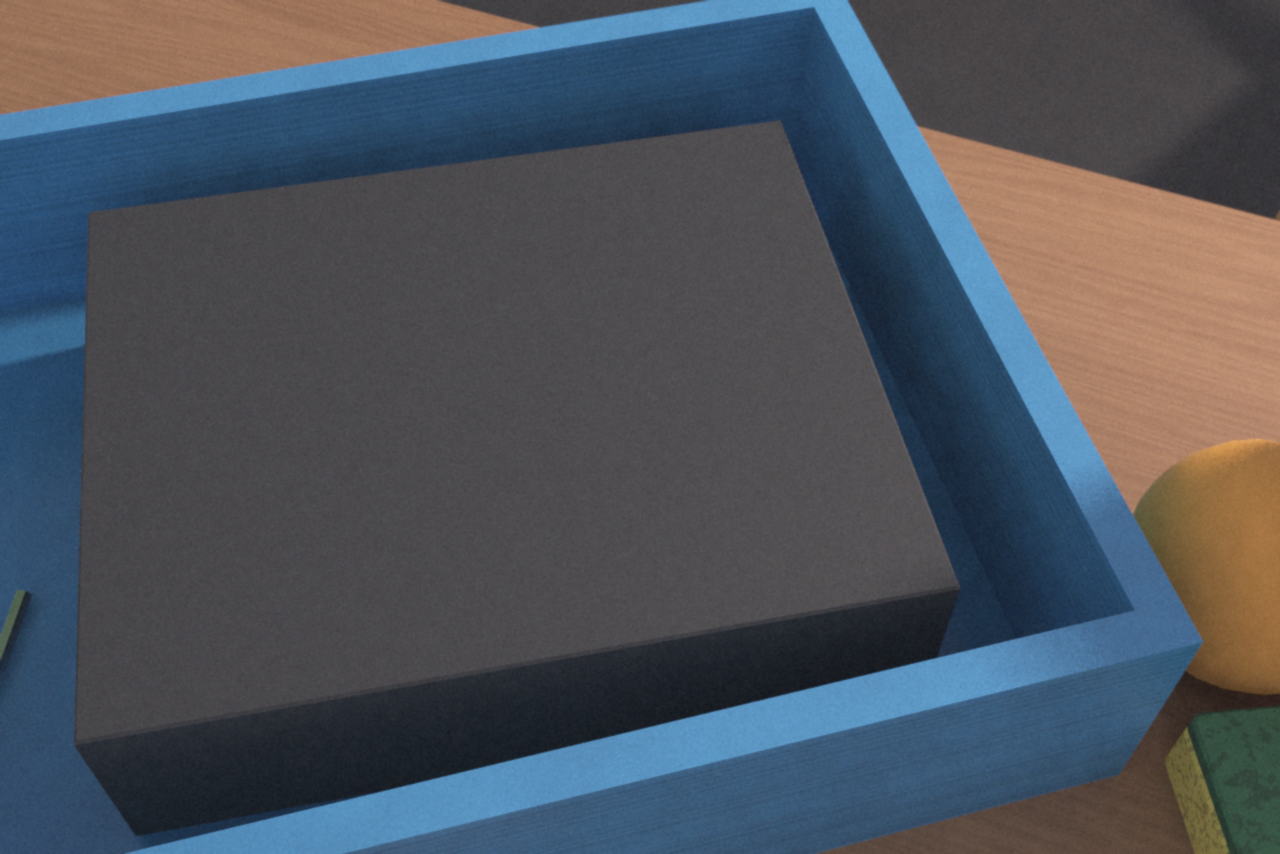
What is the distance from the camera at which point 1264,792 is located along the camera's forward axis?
379 millimetres

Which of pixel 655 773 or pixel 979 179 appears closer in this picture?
pixel 655 773

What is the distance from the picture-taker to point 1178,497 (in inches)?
15.81

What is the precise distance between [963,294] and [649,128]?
0.482 feet

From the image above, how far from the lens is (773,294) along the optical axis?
0.437 metres

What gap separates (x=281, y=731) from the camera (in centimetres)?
36.5

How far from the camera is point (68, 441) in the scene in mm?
474

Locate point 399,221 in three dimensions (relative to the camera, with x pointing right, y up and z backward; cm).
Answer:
(-7.3, 6.2, -45.3)

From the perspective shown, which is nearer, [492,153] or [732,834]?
[732,834]

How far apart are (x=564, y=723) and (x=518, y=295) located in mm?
125

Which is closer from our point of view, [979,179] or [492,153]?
[492,153]

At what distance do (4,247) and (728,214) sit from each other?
23.5cm

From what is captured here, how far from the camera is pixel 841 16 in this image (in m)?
0.491

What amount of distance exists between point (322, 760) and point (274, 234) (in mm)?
161

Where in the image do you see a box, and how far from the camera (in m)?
(476,472), 0.398 m

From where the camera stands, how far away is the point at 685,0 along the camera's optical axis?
2.076 m

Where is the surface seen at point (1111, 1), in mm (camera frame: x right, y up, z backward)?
(657, 593, -2082)

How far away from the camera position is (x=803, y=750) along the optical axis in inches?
13.40
